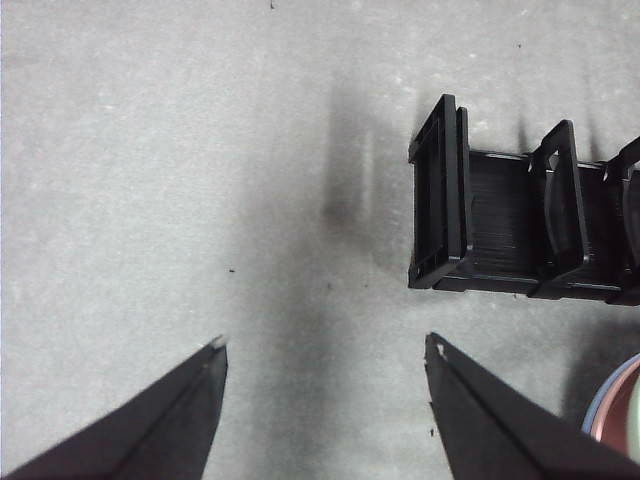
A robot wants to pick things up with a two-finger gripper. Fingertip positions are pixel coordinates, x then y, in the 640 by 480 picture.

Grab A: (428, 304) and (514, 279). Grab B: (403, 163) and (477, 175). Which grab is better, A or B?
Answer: B

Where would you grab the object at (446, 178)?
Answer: [[398, 204], [481, 189]]

